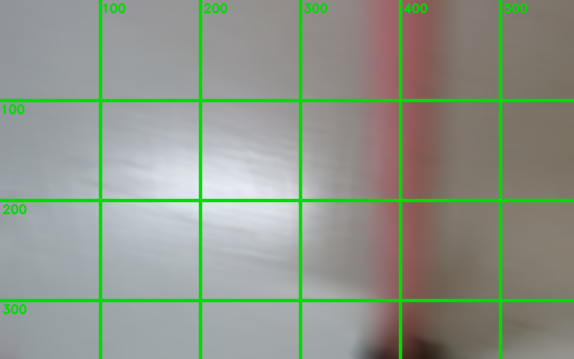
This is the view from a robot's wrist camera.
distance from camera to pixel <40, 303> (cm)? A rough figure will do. Approx. 11 centimeters.
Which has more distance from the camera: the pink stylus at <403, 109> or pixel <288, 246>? Pixel <288, 246>.
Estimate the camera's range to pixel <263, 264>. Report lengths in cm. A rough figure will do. Approx. 9 centimeters.
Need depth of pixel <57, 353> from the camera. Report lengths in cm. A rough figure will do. Approx. 12 centimeters.
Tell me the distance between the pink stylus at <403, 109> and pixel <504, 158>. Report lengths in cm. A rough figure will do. Approx. 2 centimeters.
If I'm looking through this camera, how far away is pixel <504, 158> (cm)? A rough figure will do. Approx. 6 centimeters.
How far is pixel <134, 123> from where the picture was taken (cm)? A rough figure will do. Approx. 8 centimeters.
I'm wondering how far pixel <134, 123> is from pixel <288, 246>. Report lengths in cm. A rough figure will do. Approx. 4 centimeters.
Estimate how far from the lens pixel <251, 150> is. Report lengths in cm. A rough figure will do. Approx. 7 centimeters.
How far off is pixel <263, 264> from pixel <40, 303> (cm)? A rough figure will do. Approx. 5 centimeters.
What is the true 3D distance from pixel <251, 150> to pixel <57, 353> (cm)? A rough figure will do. Approx. 8 centimeters.
